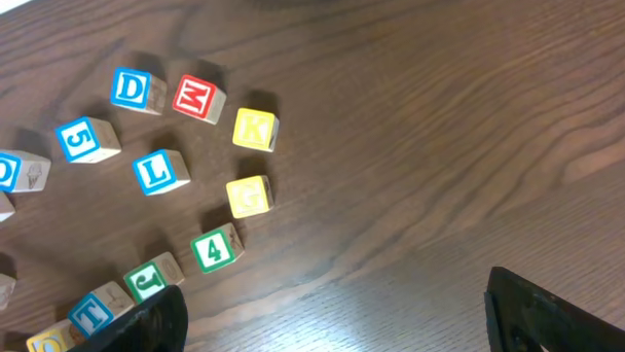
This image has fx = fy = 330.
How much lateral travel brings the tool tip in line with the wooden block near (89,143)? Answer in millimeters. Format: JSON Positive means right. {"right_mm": -197}
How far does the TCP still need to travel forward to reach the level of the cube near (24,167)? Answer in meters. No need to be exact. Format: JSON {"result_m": 0.18}
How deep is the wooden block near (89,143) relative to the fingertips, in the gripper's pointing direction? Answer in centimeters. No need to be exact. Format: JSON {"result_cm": 19}
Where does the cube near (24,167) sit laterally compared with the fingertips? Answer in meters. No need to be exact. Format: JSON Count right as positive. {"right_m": -0.26}
